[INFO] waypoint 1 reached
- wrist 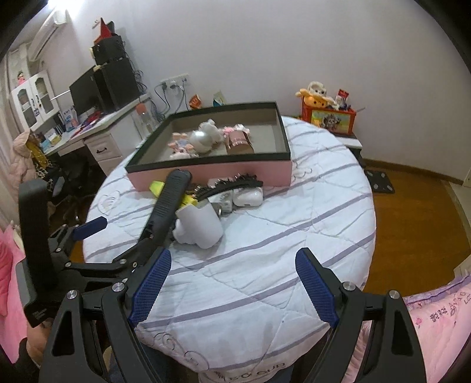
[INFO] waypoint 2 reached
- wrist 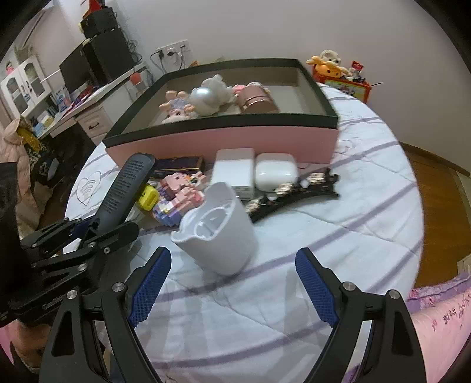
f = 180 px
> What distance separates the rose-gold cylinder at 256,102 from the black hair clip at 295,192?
11.3 centimetres
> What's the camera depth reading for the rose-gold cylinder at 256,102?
18.2 centimetres
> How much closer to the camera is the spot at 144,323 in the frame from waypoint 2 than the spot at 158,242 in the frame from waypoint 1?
9.2 centimetres
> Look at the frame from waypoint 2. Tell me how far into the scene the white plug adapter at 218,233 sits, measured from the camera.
10.5 centimetres
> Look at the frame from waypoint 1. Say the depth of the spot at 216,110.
41.8 centimetres
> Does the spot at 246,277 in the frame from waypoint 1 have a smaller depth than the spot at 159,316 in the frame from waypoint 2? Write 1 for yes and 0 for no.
0
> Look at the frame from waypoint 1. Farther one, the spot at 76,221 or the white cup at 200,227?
The spot at 76,221
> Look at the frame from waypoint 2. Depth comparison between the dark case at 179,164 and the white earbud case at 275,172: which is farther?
The dark case
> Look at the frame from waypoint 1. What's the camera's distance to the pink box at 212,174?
27.4 centimetres
